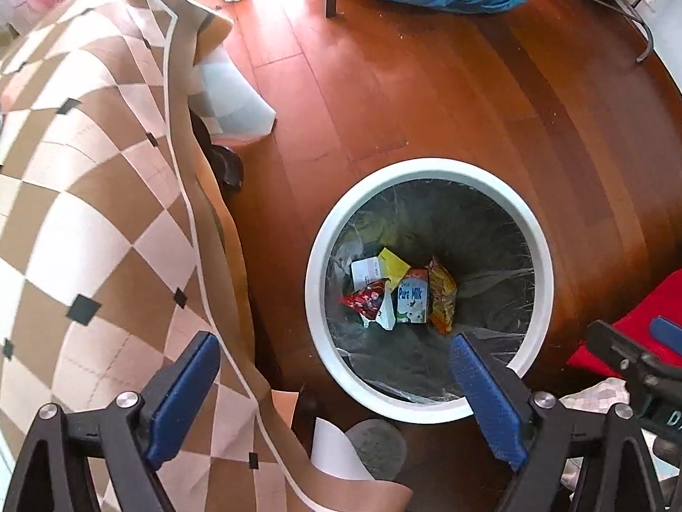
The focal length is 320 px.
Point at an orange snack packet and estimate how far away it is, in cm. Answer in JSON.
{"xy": [443, 301], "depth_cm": 44.1}
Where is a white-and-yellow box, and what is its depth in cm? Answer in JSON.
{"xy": [377, 268], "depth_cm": 47.7}
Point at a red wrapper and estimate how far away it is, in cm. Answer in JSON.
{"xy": [366, 299], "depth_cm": 43.8}
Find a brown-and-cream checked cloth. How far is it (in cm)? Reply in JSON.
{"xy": [90, 216], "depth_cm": 11.8}
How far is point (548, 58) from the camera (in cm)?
63.2
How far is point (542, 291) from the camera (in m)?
0.27
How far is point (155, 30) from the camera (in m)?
0.23
